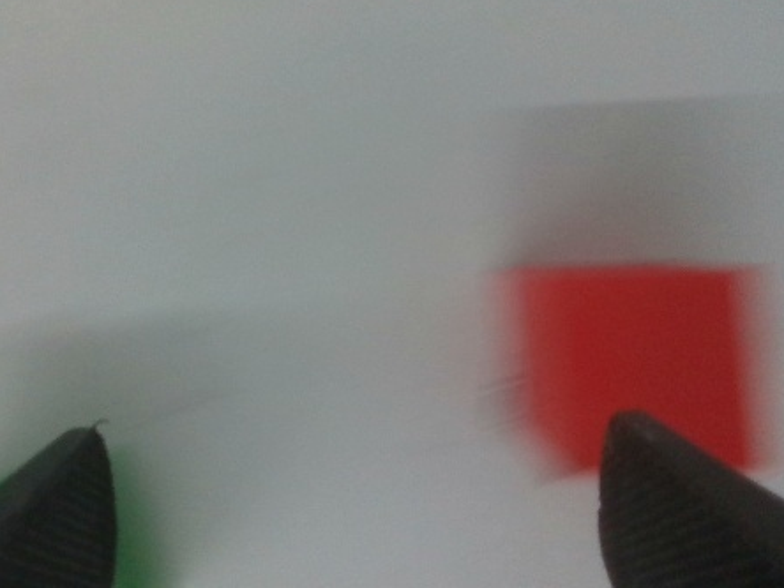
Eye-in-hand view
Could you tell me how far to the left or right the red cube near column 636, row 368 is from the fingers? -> Right 65mm.
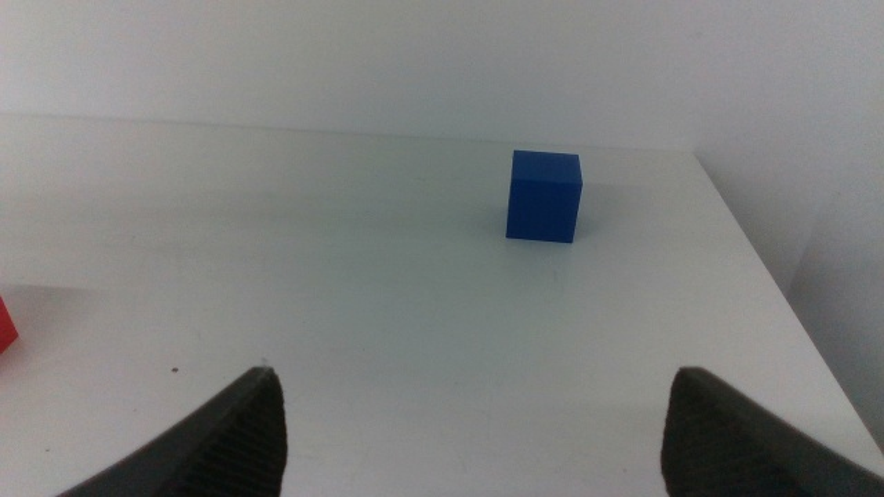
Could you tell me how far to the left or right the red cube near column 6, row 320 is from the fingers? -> Left 252mm.
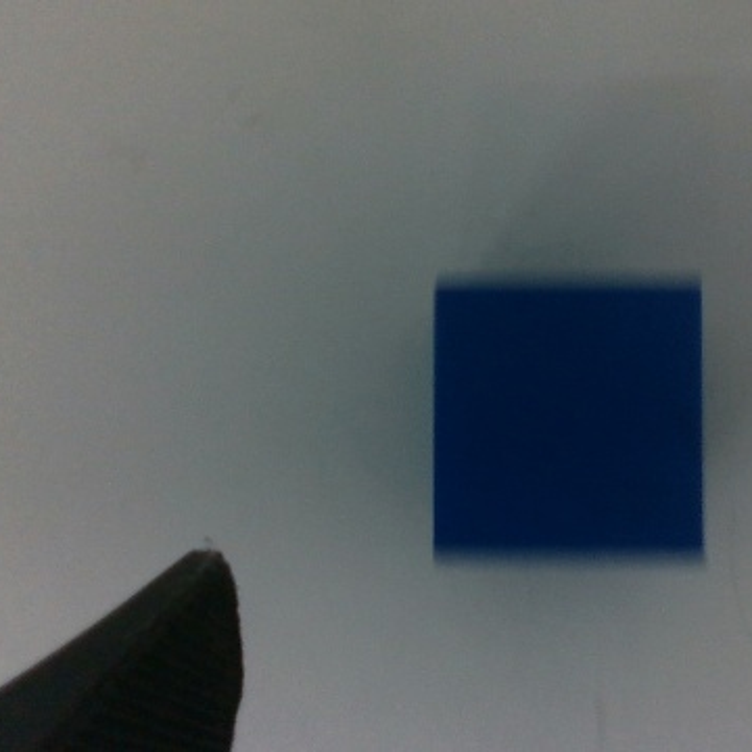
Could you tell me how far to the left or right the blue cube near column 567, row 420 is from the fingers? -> Right 10mm.
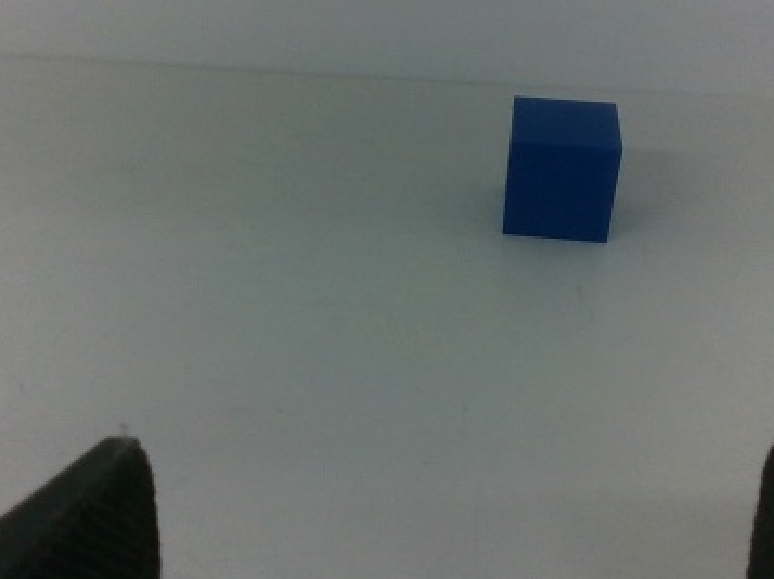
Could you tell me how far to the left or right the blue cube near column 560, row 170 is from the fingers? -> Right 63mm.
